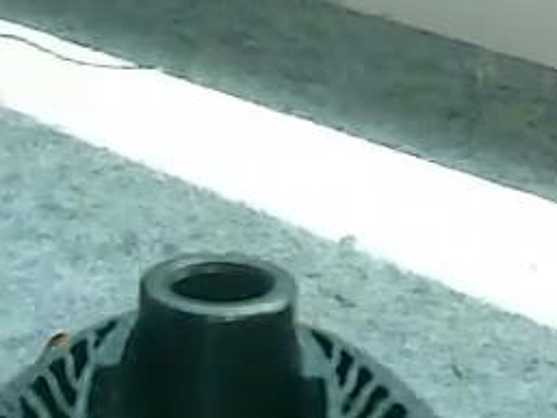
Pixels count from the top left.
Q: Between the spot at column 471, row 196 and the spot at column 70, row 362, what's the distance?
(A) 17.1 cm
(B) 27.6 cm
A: (B) 27.6 cm
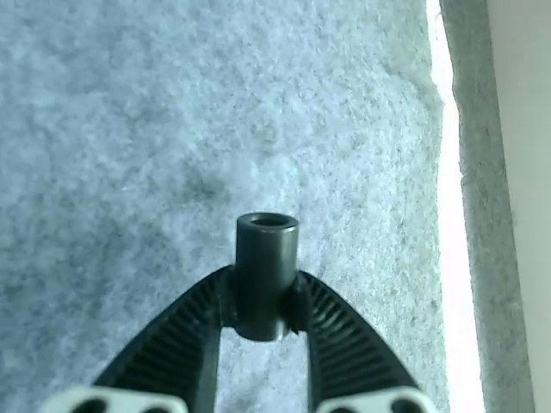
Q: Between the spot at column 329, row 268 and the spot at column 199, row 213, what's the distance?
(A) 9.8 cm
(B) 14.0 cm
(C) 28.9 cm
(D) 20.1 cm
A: (A) 9.8 cm
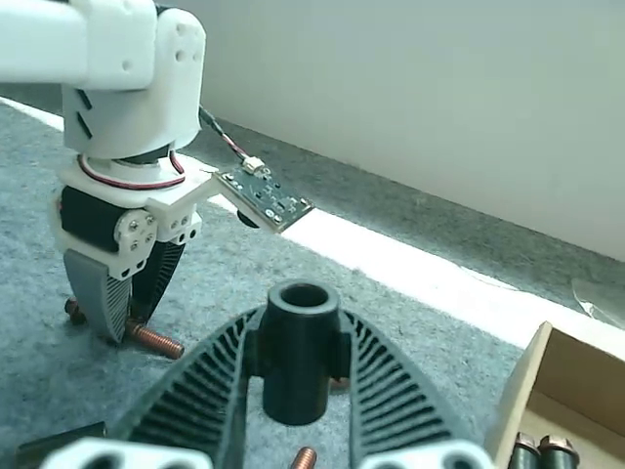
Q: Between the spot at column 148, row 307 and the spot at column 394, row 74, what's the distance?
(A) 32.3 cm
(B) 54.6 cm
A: (A) 32.3 cm
